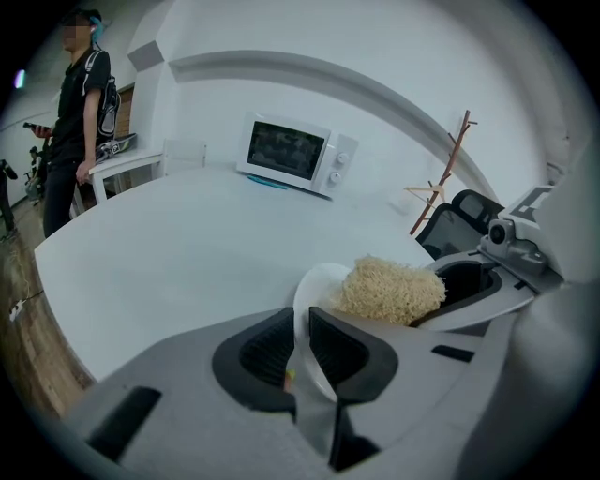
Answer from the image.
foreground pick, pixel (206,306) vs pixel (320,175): pixel (206,306)
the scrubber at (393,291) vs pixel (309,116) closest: scrubber at (393,291)
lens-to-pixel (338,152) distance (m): 0.444
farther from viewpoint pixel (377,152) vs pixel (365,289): pixel (377,152)
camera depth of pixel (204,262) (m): 0.153
